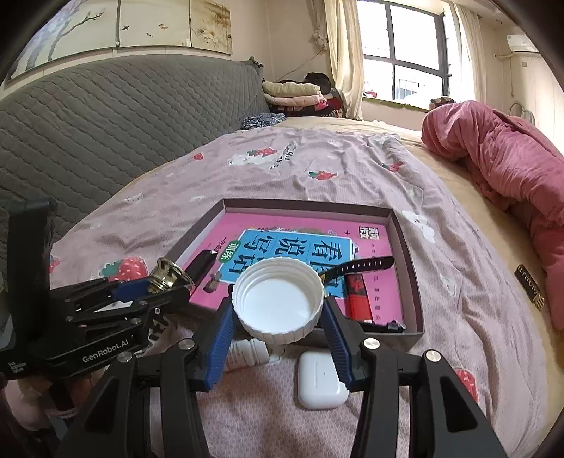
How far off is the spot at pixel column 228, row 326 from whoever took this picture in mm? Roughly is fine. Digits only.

102

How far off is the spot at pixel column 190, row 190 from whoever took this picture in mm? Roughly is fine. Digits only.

499

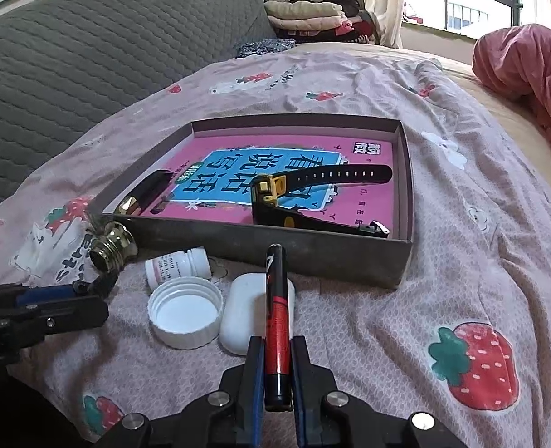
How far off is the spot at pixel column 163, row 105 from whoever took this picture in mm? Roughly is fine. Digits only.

618

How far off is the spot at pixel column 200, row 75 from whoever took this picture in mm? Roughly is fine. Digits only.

808

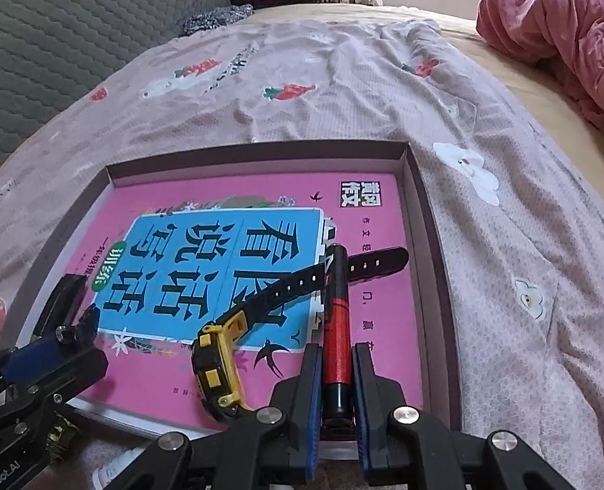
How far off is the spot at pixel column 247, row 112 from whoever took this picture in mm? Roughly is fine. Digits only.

374

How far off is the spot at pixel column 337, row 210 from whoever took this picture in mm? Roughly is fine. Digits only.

237

